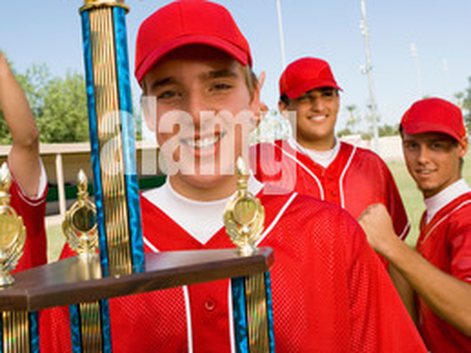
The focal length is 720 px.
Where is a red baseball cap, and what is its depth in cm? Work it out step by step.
Pixel: (188, 33)
Edges: (137, 39), (237, 28)
Size in pixels = √((237 - 137)² + (39 - 28)²) = 101 px
Physical size ≈ 13.7 cm
Distance = focal length × physical size / size in pixels = 720 × 13.7 / 101 = 97.7 cm
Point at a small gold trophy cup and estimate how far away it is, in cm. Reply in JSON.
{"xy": [0, 237], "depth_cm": 72.5}
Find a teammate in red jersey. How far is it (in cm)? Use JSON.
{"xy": [197, 335], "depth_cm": 98.9}
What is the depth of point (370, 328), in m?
0.997
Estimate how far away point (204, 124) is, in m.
0.962
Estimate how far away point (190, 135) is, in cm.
97.7
